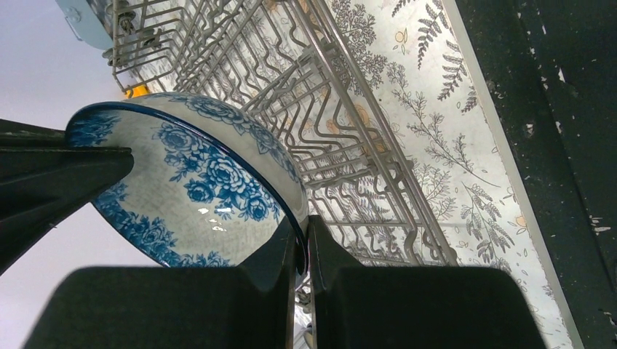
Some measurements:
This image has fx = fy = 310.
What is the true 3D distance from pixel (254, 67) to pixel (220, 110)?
Pixel (254, 67) and pixel (220, 110) are 0.281 meters apart.
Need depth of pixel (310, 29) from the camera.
In this image, the depth of pixel (310, 29) is roughly 0.288 meters.
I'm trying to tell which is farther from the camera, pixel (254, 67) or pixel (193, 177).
Of pixel (254, 67) and pixel (193, 177), the one sitting further away is pixel (254, 67).
